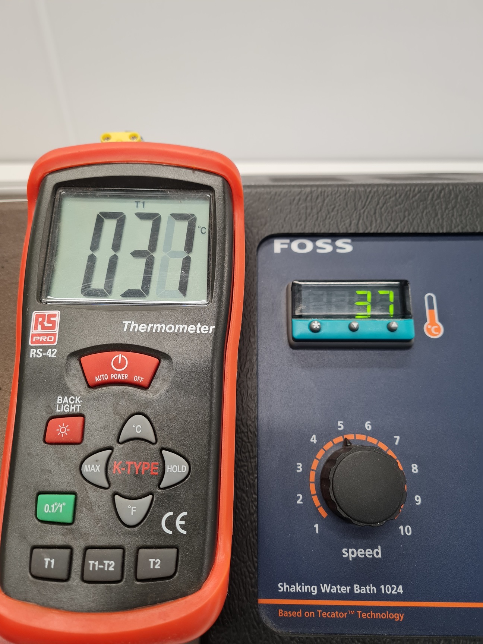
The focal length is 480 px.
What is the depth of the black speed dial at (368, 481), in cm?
17.2
